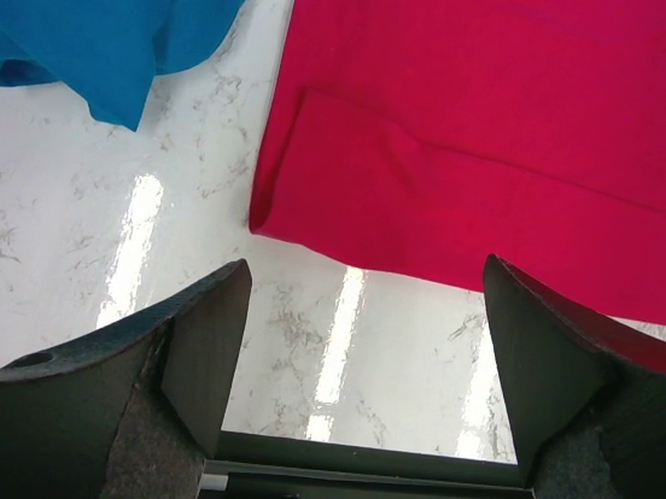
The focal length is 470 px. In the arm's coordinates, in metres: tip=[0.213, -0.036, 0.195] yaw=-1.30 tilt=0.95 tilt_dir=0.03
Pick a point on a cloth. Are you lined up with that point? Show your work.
Cloth: at (523, 92)
Spot straight below the gripper: (282, 246)
Offset right in the picture ≈ 0.194 m
Offset up in the picture ≈ 0.123 m
Picture right, in the arm's axes = (cos(yaw), sin(yaw)) = (cos(-1.30), sin(-1.30)) = (0.267, -0.964)
Picture up, in the arm's axes = (-sin(yaw), cos(yaw)) = (0.964, 0.267)
Move = offset right × picture right + offset up × picture up = 0.194 × (0.267, -0.964) + 0.123 × (0.964, 0.267) = (0.170, -0.154) m
Target = tip + move = (0.213, -0.036) + (0.170, -0.154) = (0.383, -0.190) m
Length of the move = √(0.170² + (-0.154)²) = 0.229 m
Lined up (within 0.02 m)? 0.229 ≥ 0.02, so no
